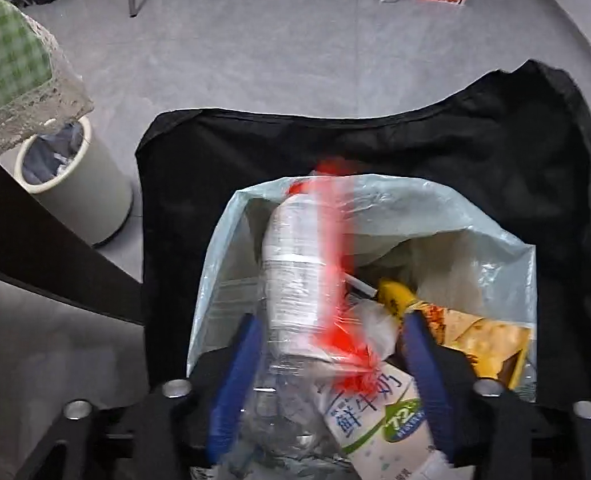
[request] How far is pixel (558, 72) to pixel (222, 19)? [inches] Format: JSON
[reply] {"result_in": 55.2}
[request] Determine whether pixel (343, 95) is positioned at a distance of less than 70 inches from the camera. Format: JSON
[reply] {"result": true}
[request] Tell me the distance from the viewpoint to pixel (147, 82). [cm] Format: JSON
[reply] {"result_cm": 107.8}
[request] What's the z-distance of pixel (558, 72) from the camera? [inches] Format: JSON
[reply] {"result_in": 8.3}
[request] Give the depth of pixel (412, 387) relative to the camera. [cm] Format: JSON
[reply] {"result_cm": 20.8}
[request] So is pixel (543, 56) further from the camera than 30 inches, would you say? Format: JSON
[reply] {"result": true}
